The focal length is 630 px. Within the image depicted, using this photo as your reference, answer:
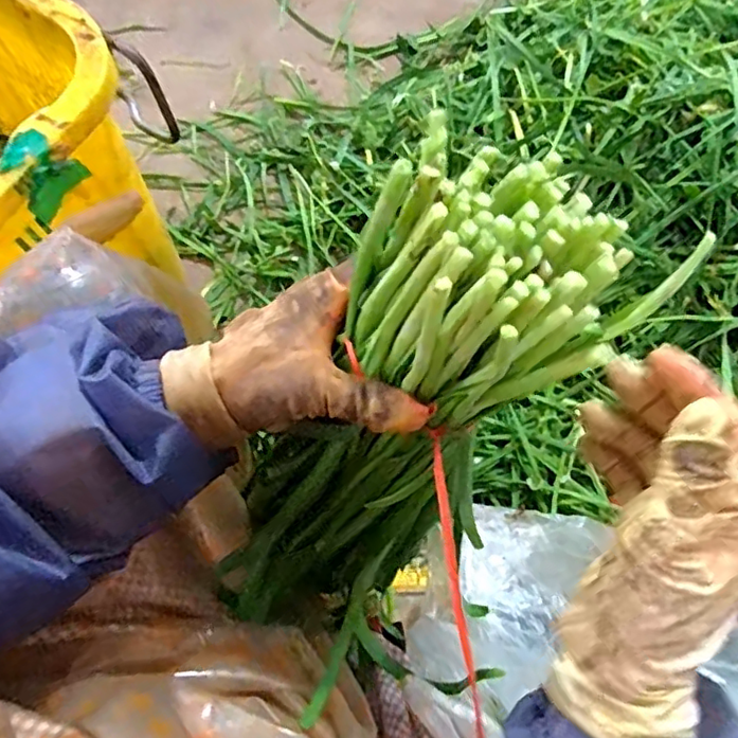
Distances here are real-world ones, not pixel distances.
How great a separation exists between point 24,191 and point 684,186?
0.626m

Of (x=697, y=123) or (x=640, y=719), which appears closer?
(x=640, y=719)

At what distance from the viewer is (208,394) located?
0.965 feet

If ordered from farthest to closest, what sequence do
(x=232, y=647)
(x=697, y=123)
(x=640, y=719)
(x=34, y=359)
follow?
(x=697, y=123) → (x=232, y=647) → (x=34, y=359) → (x=640, y=719)

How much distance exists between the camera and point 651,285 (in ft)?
2.248

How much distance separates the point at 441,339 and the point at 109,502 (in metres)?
0.184

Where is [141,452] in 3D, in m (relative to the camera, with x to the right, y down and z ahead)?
(-0.102, 0.038, 0.285)

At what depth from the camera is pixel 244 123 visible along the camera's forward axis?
0.881 m

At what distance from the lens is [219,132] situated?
87.5 cm

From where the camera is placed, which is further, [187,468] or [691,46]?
[691,46]

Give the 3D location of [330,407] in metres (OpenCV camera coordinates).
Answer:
(-0.017, 0.018, 0.287)

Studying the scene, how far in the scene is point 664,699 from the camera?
0.717ft

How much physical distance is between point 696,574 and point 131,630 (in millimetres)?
309

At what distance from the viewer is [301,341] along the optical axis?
0.300m

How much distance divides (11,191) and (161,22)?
645mm

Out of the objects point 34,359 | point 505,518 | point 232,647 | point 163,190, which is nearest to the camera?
point 34,359

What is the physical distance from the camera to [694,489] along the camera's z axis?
0.222 meters

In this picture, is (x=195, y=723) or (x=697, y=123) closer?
(x=195, y=723)

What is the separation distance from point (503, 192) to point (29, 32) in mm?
477

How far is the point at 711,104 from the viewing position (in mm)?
675

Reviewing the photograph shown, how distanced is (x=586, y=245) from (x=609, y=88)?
0.587 metres

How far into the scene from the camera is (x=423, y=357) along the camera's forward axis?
0.874 ft

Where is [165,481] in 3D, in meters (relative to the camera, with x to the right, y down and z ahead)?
(-0.104, 0.058, 0.322)
